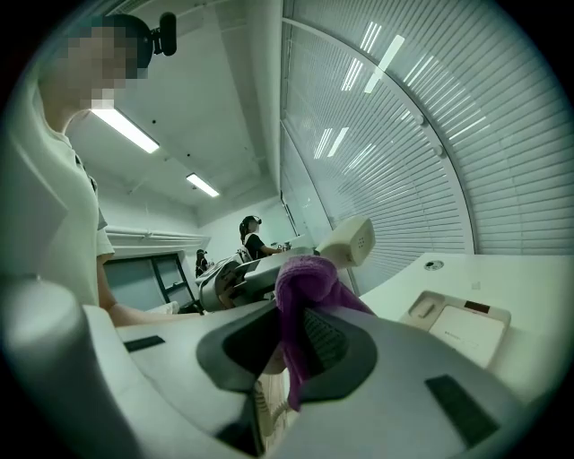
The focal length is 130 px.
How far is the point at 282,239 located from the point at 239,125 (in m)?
3.36

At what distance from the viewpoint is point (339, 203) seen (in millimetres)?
1031

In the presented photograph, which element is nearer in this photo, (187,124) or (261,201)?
(187,124)

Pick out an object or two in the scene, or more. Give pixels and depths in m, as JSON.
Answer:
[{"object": "cloth", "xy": [306, 278], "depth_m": 0.093}]

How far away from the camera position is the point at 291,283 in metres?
0.09

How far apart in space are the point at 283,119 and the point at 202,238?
4.13 metres

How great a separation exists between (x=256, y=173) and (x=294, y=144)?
3.38 meters

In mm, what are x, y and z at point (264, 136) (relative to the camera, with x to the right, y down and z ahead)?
(-582, -2250, 2749)

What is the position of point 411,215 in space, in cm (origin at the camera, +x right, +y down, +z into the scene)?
(51.0, -7.4, 45.4)

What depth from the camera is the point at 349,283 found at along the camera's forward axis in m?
1.43

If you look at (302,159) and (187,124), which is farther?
(187,124)

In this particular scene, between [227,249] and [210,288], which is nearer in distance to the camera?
[210,288]

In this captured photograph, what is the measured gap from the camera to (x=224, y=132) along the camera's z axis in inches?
90.94

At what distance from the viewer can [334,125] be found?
2.187ft

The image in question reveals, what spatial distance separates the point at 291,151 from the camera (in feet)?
5.28

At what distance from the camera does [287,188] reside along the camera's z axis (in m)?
2.87

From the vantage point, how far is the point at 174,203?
3378mm

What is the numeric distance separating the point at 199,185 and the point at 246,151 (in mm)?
1475
